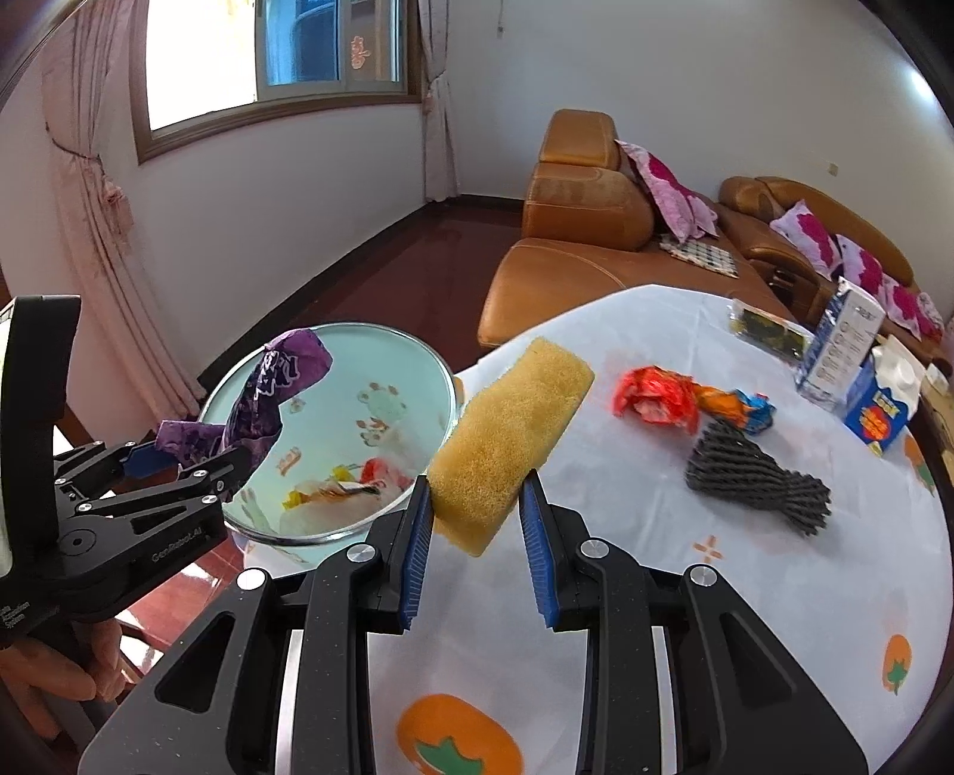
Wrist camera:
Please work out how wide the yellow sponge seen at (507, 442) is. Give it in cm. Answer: Looks like 3.2 centimeters.
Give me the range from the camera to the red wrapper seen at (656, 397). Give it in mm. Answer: I'd estimate 224 millimeters.
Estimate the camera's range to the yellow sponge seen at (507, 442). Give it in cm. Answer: Its depth is about 11.7 centimeters.
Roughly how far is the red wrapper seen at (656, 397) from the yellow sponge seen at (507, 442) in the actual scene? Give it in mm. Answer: Estimated: 155 millimeters.
